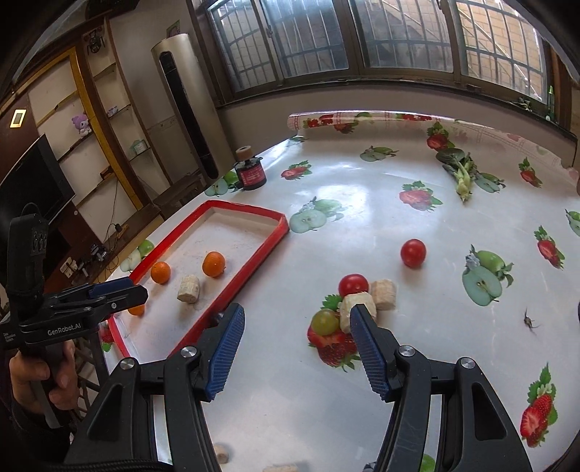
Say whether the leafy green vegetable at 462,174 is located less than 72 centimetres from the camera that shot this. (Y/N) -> Y
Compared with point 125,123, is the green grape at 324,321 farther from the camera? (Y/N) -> N
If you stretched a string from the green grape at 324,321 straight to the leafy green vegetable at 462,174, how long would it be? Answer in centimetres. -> ~35.9 centimetres
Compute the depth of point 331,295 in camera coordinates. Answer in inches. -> ~9.6 inches
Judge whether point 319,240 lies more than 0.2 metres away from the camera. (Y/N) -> Y
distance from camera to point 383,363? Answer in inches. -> ~2.7 inches
